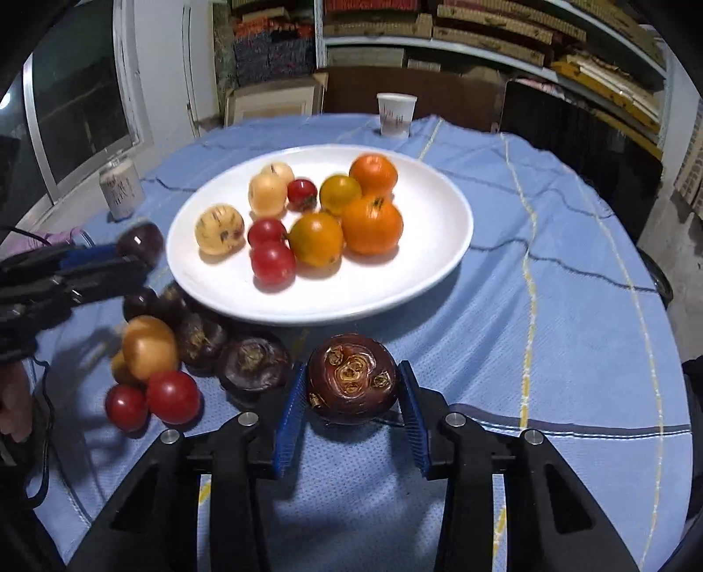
> Distance from camera: which is greater, the surface at x=541, y=252 or the surface at x=277, y=468?
The surface at x=541, y=252
> Please estimate how far the surface at x=180, y=280 lies from the surface at x=315, y=217.
10cm
> Next, the distance between the surface at x=316, y=100 and the surface at x=277, y=468.
148cm
> How far is the surface at x=301, y=183 from the surface at x=541, y=252?
24cm
> What's the depth to the surface at x=315, y=217?
17cm
> Is the surface at x=180, y=280 at less than 9cm from the camera?
No
